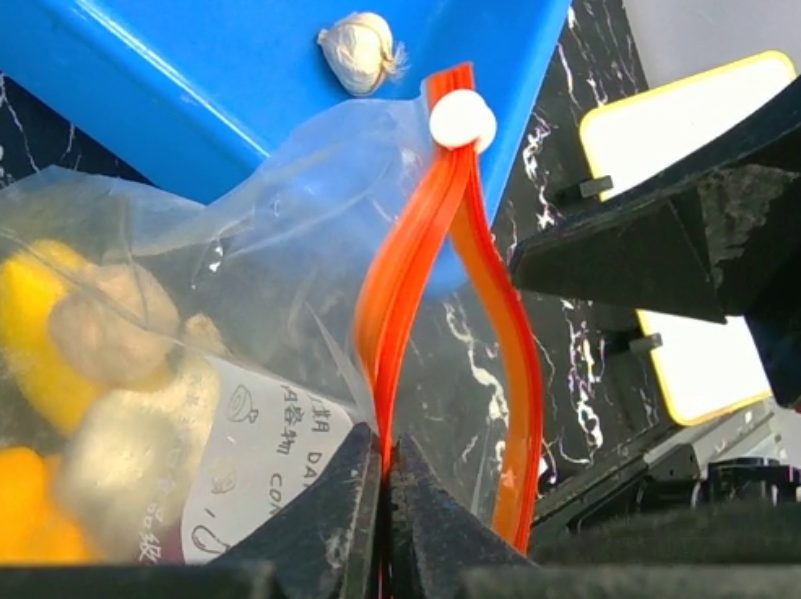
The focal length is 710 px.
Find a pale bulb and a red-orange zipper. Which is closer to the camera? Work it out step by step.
Pale bulb: at (363, 47), depth ~ 45.1 cm
Red-orange zipper: at (392, 304), depth ~ 12.8 cm
Compare the depths: 12.8 < 45.1
Answer: red-orange zipper
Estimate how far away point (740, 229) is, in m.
0.19
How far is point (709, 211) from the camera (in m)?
0.19
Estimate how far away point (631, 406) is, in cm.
64.1
